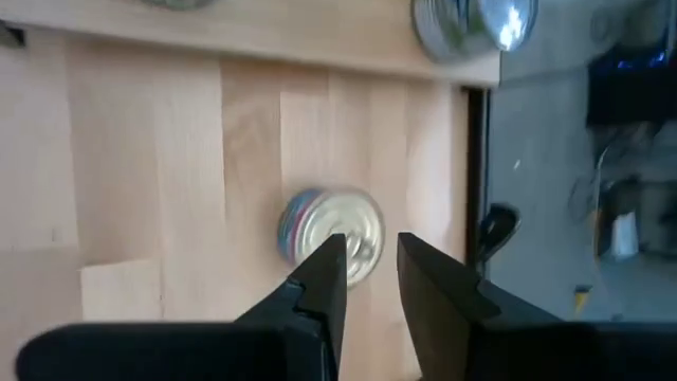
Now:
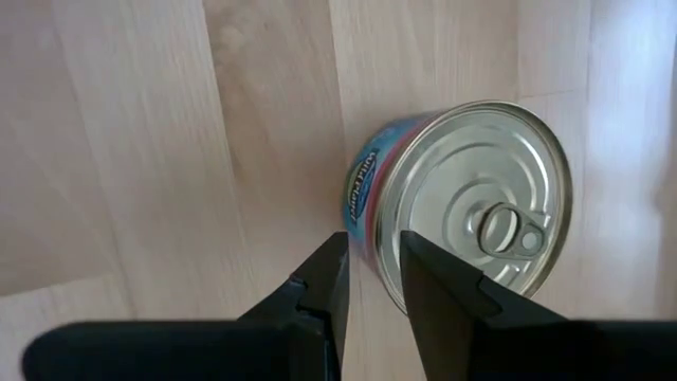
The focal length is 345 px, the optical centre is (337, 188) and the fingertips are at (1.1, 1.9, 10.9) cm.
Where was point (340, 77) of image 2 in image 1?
[282, 166]
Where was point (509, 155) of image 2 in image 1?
[354, 210]
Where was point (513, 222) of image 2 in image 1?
[358, 244]
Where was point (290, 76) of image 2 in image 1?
[258, 164]
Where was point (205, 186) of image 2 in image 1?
[210, 215]
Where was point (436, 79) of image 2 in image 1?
[328, 169]
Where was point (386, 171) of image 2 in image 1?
[299, 219]
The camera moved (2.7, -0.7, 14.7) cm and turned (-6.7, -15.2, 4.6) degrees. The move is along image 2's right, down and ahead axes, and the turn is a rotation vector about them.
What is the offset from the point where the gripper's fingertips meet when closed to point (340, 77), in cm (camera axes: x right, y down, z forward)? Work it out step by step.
In image 1: (282, 166)
Lens distortion: small
Without the rotation = (282, 166) rotated by (6.7, 15.2, -4.6) degrees = (371, 126)
Parallax in y = 126 - 77 = 49 px
Pixels from centre = 126 - 188 = -62 px
Depth = (focal length · move down - pixels from centre · move ahead) / parallax = (345 · (-0.7) - (-62) · 14.7) / 49 = (-241.5 - (-911.4)) / 49 = 669.9 / 49 = 13.7 cm
Right of the camera = (x - centre x) · depth / focal length = (340 - 337) · 13.7 / 345 = 0.1 cm
Down from the camera = (y - centre y) · depth / focal length = (77 - 188) · 13.7 / 345 = -4.4 cm
Offset = (right, down, depth) - fingertips = (0.1, -4.4, 13.7) - (1.1, 1.9, 10.9) = (-1.0, -6.3, 2.8) cm
If I closed now, would that point be between the fingertips? no
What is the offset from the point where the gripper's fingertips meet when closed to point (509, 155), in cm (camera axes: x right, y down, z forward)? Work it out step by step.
In image 1: (354, 210)
Lens distortion: small
Without the rotation = (354, 210) rotated by (6.7, 15.2, -4.6) degrees = (449, 164)
Parallax in x = 449 - 509 = -60 px
Pixels from centre = 449 - 337 = 112 px
Depth = (focal length · move right - pixels from centre · move ahead) / parallax = (345 · 2.7 - 112 · 14.7) / (-60) = (931.5 - 1646.4) / (-60) = -714.9 / (-60) = 11.9 cm
Right of the camera = (x - centre x) · depth / focal length = (509 - 337) · 11.9 / 345 = 5.9 cm
Down from the camera = (y - centre y) · depth / focal length = (155 - 188) · 11.9 / 345 = -1.1 cm
Offset = (right, down, depth) - fingertips = (5.9, -1.1, 11.9) - (1.1, 1.9, 10.9) = (4.8, -3.0, 1.0) cm
If I closed now, would that point be between the fingertips? no
